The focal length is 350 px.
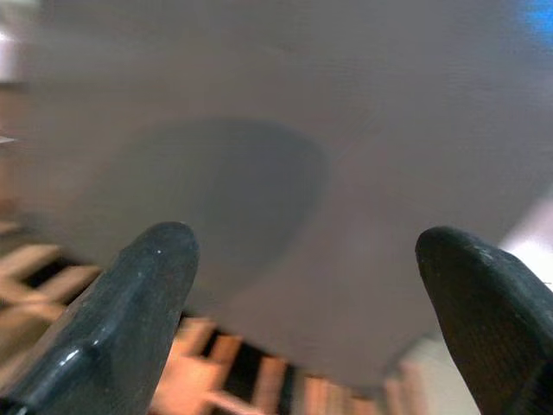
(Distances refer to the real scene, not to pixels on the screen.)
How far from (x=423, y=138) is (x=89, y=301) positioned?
0.763ft

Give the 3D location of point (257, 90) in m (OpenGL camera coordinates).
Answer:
(-0.014, 0.080, -0.239)

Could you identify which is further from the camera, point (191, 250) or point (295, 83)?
point (295, 83)

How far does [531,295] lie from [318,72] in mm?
198

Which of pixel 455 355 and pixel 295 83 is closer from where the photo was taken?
pixel 455 355

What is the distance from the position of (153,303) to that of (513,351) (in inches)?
2.63

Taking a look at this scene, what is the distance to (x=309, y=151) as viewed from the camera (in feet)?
0.832

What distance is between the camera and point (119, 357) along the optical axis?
6.0 cm

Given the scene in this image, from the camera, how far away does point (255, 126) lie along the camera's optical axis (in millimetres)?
250

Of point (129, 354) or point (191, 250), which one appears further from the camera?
point (191, 250)

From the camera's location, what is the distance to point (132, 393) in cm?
6.6

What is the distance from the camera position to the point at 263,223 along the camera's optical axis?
0.921 feet

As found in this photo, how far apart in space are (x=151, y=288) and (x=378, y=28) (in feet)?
0.699

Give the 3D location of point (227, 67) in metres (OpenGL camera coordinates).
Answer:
(-0.034, 0.094, -0.234)

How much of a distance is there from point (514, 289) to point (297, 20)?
0.205 meters

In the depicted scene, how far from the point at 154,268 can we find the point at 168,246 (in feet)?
0.033

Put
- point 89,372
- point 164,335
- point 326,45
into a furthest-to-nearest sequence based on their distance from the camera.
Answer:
point 326,45 > point 164,335 > point 89,372

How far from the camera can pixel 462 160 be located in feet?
0.798

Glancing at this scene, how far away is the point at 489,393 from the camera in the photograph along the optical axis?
67mm

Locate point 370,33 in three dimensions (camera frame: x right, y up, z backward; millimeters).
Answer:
(58, 109, -217)

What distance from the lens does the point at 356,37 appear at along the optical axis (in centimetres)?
21.9

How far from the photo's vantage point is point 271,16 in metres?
0.219

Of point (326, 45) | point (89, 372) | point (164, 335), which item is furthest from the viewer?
point (326, 45)
